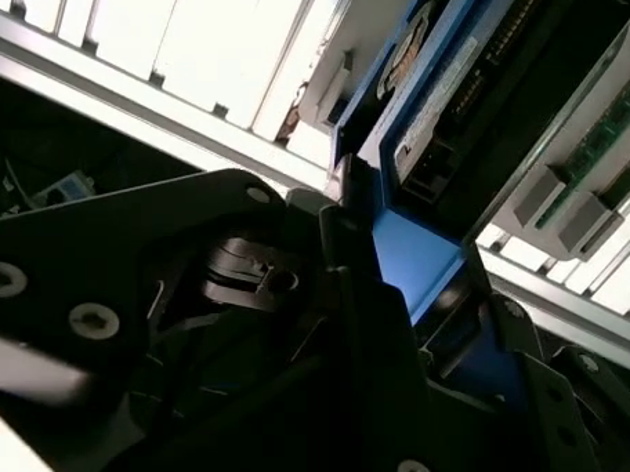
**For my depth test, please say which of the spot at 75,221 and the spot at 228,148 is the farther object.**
The spot at 228,148

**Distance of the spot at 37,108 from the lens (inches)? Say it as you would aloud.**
Forty-seven inches

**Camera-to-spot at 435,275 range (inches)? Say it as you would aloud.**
Five inches

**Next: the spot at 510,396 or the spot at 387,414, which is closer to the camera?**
The spot at 387,414

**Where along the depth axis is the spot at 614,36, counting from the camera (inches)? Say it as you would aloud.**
Four inches

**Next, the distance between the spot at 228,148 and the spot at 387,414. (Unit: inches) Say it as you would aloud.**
Eleven inches

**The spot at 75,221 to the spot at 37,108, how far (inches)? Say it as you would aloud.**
Fifty inches

